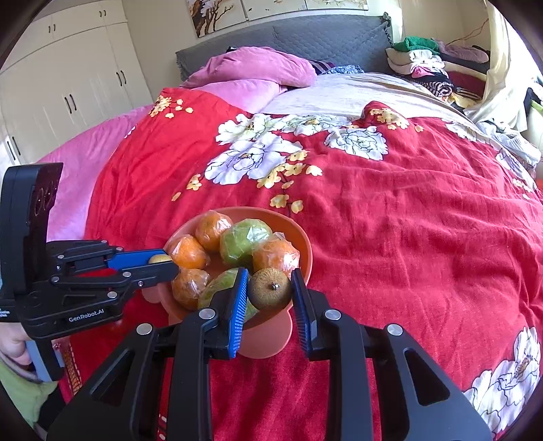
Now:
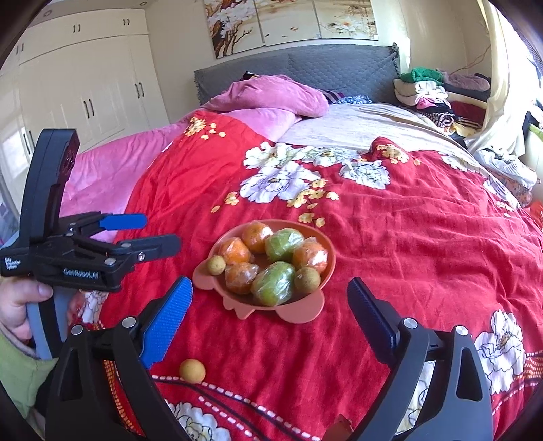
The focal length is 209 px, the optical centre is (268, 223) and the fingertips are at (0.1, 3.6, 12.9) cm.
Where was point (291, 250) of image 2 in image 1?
[249, 251]
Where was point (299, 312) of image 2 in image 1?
[257, 344]
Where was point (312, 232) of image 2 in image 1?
[283, 222]
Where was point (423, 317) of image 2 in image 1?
[434, 351]
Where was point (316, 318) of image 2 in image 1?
[281, 352]
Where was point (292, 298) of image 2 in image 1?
[248, 322]
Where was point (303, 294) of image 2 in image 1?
[263, 316]
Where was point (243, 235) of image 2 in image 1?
[196, 231]
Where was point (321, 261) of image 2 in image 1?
[291, 267]
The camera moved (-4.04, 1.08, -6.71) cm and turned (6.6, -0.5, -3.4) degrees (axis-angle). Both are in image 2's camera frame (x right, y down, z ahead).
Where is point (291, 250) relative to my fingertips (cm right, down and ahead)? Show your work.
Same point in image 1: (249, 251)
Lens distortion: small
Corrected for the turn = (249, 251) rotated by (-6.6, 0.5, 3.4) degrees = (248, 275)
Shift in x = 248 - 291 = -43 px
Pixels from centre = 248 - 268 = -20 px
Depth = (focal length * move right - pixels from centre * move ahead) / shift = (209 * (-4.04) - (-20) * (-6.71)) / (-43) = (-844.36 - 134.2) / (-43) = -978.56 / (-43) = 22.8 cm
Right of the camera = (x - centre x) * depth / focal length = (291 - 268) * 22.8 / 209 = 2.5 cm
Down from the camera = (y - centre y) * depth / focal length = (250 - 223) * 22.8 / 209 = 2.9 cm
Offset = (right, down, depth) - fingertips = (2.5, 2.9, 22.8) - (0.1, 3.6, 12.9) = (2.4, -0.7, 9.9) cm
Between the fingers? no
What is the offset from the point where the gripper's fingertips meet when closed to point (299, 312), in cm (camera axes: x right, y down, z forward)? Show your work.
Same point in image 1: (257, 344)
Lens distortion: too large to triangulate
Estimated depth: about 18.0 cm
Right of the camera: about 2.8 cm
Down from the camera: about 8.3 cm
Offset = (right, down, depth) - fingertips = (2.8, 8.3, 18.0) - (0.1, 3.6, 12.9) = (2.7, 4.7, 5.1) cm
Between the fingers? no
